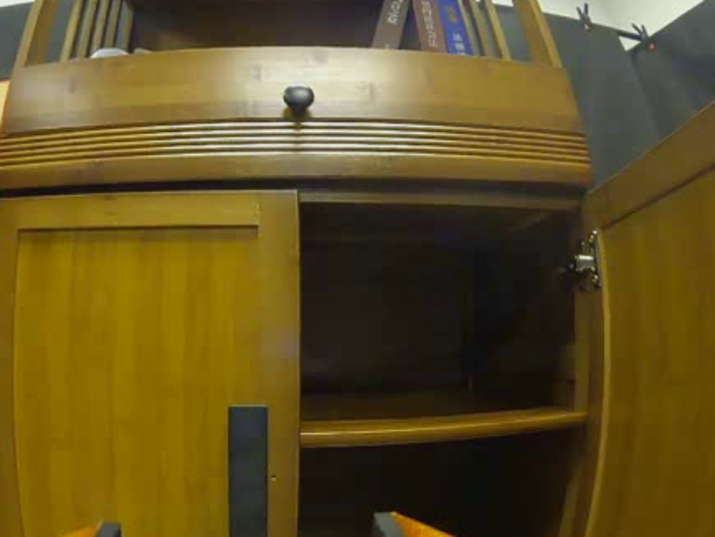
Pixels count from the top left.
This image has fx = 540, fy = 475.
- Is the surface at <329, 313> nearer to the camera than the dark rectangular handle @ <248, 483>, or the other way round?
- The dark rectangular handle @ <248, 483>.
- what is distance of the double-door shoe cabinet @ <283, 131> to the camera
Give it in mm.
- Approx. 449 mm.
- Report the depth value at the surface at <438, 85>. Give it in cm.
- Approx. 48.1 cm.
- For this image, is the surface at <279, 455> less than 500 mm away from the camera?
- Yes.
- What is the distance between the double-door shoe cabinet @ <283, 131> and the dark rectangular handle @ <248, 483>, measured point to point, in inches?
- Approx. 13.1 in.
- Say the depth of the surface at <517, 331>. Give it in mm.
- Approx. 644 mm.
